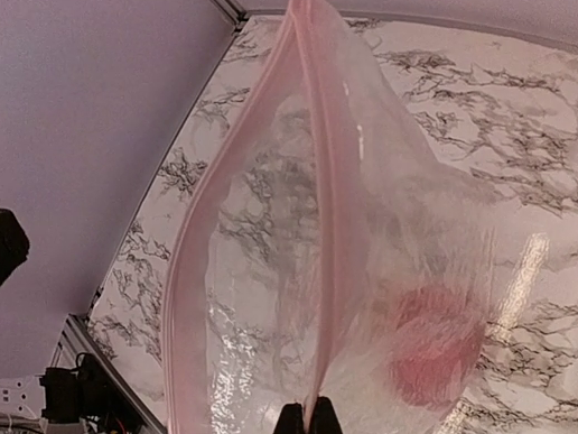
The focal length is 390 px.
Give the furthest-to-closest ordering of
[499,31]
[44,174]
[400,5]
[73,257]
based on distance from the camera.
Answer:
1. [73,257]
2. [44,174]
3. [400,5]
4. [499,31]

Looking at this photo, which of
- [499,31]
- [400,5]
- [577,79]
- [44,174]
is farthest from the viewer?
[44,174]

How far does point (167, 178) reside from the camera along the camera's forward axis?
0.66m

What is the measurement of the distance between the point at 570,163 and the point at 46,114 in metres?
0.76

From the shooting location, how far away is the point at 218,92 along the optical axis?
2.201 ft

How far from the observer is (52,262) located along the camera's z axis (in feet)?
2.07

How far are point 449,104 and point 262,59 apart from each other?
34.6cm

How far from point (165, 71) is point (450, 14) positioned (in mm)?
523

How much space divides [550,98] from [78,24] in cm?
71.5

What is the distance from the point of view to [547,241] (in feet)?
1.10

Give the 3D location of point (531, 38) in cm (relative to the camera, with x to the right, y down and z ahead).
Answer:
(32.0, -23.7, 40.5)

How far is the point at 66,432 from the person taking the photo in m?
0.61

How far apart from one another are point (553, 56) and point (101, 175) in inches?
29.56

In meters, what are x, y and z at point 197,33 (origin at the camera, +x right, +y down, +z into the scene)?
(-0.187, -0.375, 0.716)

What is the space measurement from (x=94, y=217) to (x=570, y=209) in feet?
2.45

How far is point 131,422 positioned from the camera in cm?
51.9

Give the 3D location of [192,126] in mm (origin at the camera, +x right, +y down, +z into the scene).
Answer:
(-176, -165, 675)

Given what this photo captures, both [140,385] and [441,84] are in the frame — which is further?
[140,385]

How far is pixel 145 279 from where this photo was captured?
0.61 meters

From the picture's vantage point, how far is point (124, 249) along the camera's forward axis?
66.7cm

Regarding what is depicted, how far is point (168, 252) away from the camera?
1.973 feet

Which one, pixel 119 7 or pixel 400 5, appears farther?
pixel 119 7
